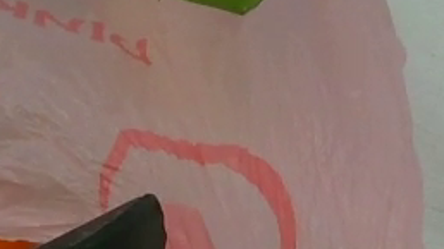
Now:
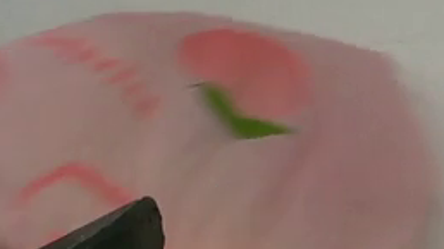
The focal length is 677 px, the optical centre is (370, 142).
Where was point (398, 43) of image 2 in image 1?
out of view
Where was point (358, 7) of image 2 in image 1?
out of view
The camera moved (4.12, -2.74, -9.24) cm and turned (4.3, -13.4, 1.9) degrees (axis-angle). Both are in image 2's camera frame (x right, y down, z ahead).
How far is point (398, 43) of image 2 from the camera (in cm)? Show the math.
Match in image 1: out of view, so can't triangulate
Depth ≈ 49.9 cm
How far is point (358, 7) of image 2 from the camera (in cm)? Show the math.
Match in image 1: out of view, so can't triangulate
Depth ≈ 51.8 cm
